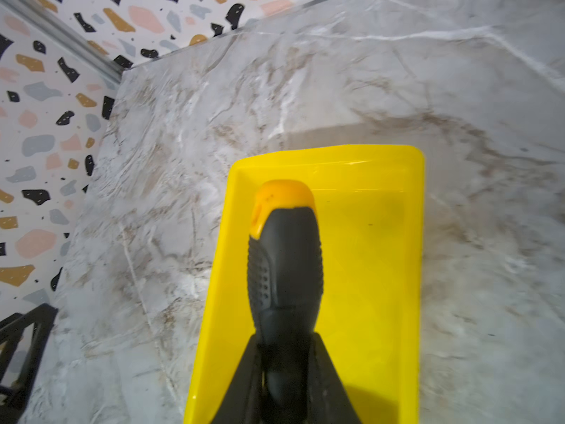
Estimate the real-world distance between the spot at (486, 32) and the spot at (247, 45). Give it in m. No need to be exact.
Around 0.33 metres.
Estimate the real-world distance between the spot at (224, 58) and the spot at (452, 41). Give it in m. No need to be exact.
Around 0.34 metres.
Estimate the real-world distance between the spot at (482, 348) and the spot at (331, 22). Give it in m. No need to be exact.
Around 0.39 metres.
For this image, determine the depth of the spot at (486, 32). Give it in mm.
Roughly 240 millimetres from the viewpoint.
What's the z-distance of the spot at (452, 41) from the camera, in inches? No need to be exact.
10 inches from the camera.
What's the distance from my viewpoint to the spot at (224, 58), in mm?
Around 420 millimetres.
